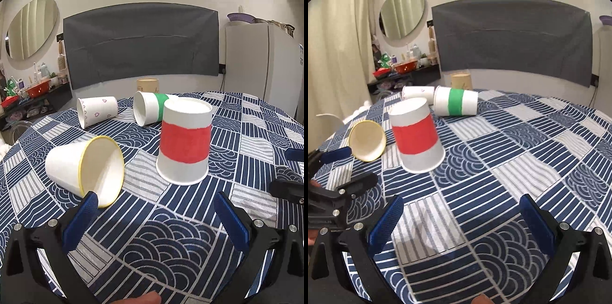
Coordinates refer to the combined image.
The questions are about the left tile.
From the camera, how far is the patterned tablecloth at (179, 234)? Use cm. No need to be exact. 12 centimeters
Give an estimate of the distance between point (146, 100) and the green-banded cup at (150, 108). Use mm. 17 millimeters
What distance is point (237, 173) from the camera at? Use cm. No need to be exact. 18 centimeters
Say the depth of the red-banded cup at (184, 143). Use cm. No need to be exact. 15 centimeters
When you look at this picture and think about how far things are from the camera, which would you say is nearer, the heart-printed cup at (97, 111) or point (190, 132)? point (190, 132)
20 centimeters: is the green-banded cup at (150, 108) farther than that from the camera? yes
